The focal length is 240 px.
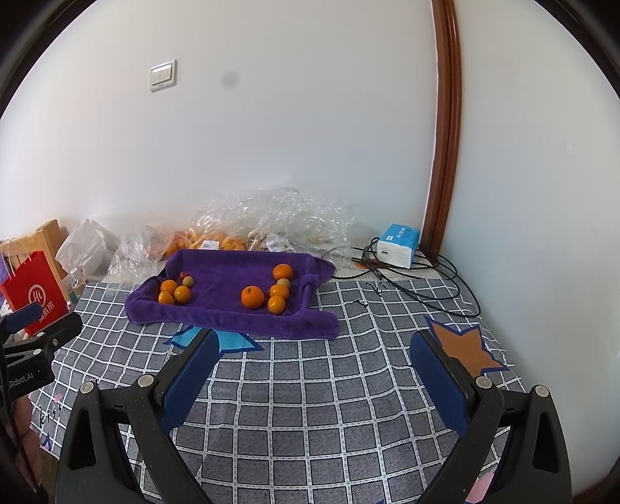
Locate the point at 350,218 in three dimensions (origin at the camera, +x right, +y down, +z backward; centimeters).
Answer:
(9.1, -11.5, -59.8)

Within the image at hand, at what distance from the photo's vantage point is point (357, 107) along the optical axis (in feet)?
1.721

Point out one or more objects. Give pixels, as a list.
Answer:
- cables [419, 283]

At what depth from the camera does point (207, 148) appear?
544mm

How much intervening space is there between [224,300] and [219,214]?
0.884ft

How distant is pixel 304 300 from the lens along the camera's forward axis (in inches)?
15.76

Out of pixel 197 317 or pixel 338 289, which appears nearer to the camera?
pixel 197 317

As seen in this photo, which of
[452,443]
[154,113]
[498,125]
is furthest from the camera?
[154,113]

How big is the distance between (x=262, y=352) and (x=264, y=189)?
17.23 inches

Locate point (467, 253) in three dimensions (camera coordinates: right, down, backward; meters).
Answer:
(0.401, -0.026, -0.537)

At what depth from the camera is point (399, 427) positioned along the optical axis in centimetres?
22.6

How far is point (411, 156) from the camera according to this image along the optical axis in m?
0.594

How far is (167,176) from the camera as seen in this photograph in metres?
0.566

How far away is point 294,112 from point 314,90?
81mm

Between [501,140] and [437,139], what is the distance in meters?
0.230

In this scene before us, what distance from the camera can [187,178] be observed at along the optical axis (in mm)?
577

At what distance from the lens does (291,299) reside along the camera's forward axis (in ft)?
1.453

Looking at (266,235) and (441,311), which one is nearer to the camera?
(441,311)
